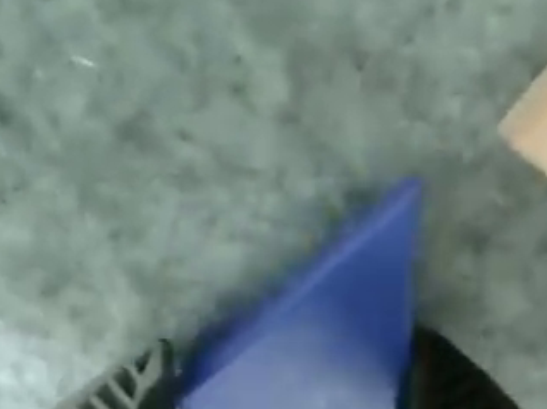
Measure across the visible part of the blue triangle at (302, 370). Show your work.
Real span ≈ 2.9 cm
Edges: (193, 360), (402, 380)
Span in the image = √((402 − 193)² + (380 − 360)²) = 210 px
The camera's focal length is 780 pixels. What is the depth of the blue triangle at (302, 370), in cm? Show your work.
Depth = focal length × real span / span in the image = 780 × 2.9 / 210 = 10.8 cm
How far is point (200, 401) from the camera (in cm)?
10.6
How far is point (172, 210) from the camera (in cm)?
10.3
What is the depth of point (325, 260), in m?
0.10
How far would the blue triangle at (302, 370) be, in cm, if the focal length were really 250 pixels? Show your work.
Depth = focal length × real span / span in the image = 250 × 2.9 / 210 = 3.5 cm
